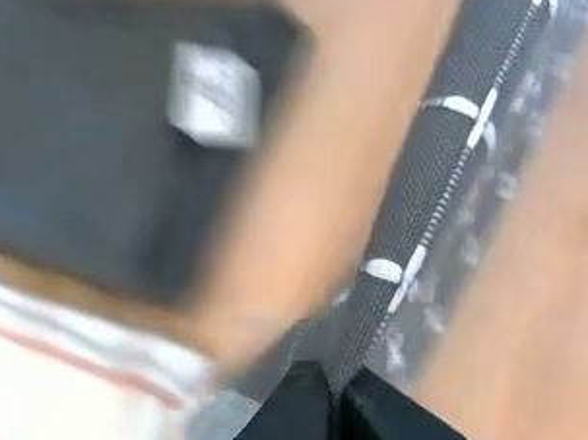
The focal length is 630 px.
Looking at the white paper tag, how wide is it?
A. 10.5 cm B. 21.6 cm C. 5.1 cm D. 2.4 cm
Answer: C
How far does the camera sit from the white paper tag?
A. 36.8 cm B. 11.7 cm C. 20.7 cm
Answer: A
